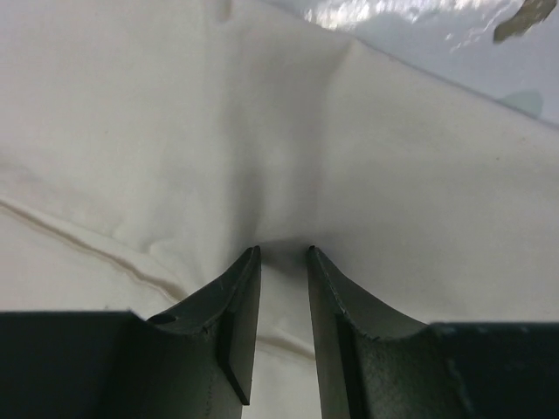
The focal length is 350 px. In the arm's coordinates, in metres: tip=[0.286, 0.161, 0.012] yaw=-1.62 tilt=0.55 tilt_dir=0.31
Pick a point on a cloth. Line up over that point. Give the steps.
Cloth: at (179, 134)
Going straight down, the gripper lands at: (285, 252)
Error right in the image ≈ -0.045 m
Error up in the image ≈ 0.050 m
Image right, in the arm's axes = (cos(yaw), sin(yaw)) = (cos(-1.62), sin(-1.62)) = (-0.049, -0.999)
Image up, in the arm's axes = (-sin(yaw), cos(yaw)) = (0.999, -0.049)
Move = error right × image right + error up × image up = -0.045 × (-0.049, -0.999) + 0.050 × (0.999, -0.049) = (0.052, 0.043) m
Goal = tip + move = (0.286, 0.161) + (0.052, 0.043) = (0.338, 0.204) m
Distance to move = √(0.052² + 0.043²) = 0.067 m
Already lined up (within 0.02 m)? 0.067 ≥ 0.02, so no
